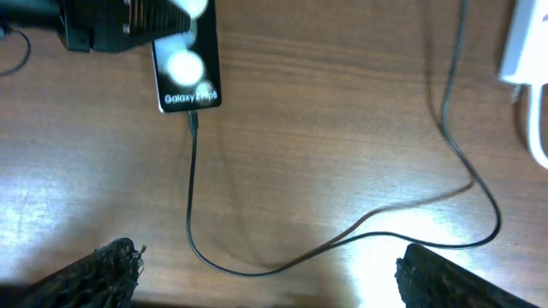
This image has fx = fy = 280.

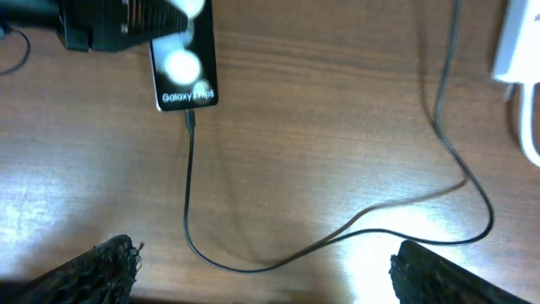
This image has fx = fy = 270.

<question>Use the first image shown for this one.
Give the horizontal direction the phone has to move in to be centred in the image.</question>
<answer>right</answer>
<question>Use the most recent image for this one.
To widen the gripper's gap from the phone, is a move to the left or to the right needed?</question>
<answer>right</answer>
